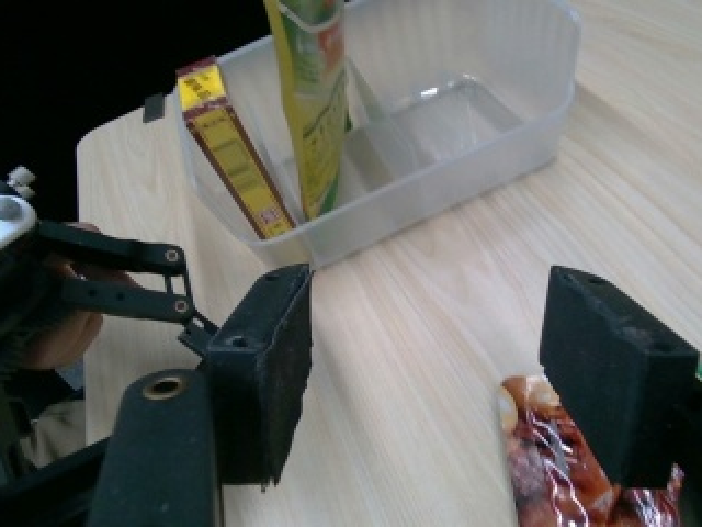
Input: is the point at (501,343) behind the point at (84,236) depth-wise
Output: Yes.
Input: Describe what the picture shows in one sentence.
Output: Black gripper jaws reach over a light wood-grain table holding a shiny food package and a translucent bin with a yellow-and-maroon box and a yellow-green packet in it, while part of another mechanical arm is visible at the left.
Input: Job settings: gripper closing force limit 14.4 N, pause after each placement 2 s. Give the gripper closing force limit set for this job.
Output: 14.4 N
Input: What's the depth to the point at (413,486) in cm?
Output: 22.4 cm.
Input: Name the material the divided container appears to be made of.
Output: Translucent plastic
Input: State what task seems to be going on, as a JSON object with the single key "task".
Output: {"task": "sorting or packing packaged goods into a bin"}
